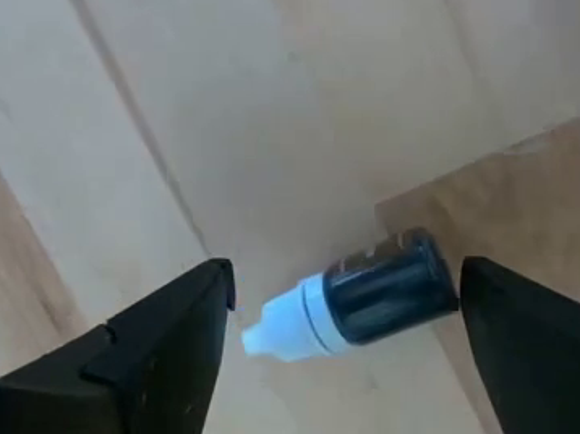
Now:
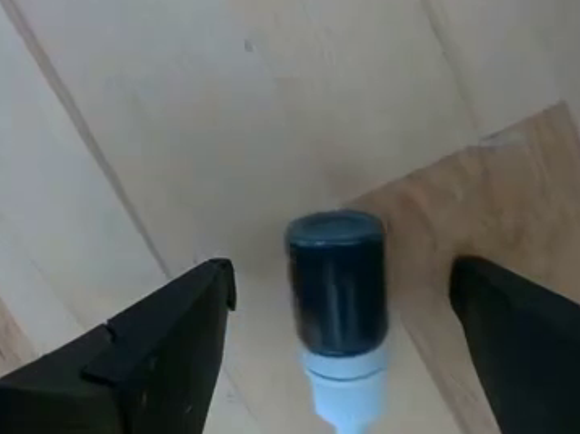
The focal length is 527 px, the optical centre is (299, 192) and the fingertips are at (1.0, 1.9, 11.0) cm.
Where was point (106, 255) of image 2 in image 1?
[160, 246]
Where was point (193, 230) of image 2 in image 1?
[243, 226]
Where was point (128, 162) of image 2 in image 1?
[189, 168]
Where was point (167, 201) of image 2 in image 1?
[221, 202]
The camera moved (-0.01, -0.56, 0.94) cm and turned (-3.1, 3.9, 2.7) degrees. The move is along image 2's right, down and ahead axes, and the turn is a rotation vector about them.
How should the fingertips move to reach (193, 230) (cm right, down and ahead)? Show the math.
Same point in image 1: (243, 226)
Lens distortion: small
Without the rotation = (243, 226) rotated by (3.1, -3.9, -2.7) degrees = (208, 201)
Disparity in y = 201 - 230 = -29 px
Pixels from centre = 201 - 192 = 9 px
Depth = (focal length * move down - pixels from centre * move ahead) / disparity = (527 * (-0.56) - 9 * 0.94) / (-29) = (-295.12 - 8.46) / (-29) = -303.58 / (-29) = 10.5 cm
Right of the camera = (x - centre x) * depth / focal length = (193 - 299) * 10.5 / 527 = -2.1 cm
Down from the camera = (y - centre y) * depth / focal length = (230 - 192) * 10.5 / 527 = 0.8 cm
Offset = (right, down, depth) - fingertips = (-2.1, 0.8, 10.5) - (1.0, 1.9, 11.0) = (-3.1, -1.1, -0.5) cm
Between the fingers? maybe
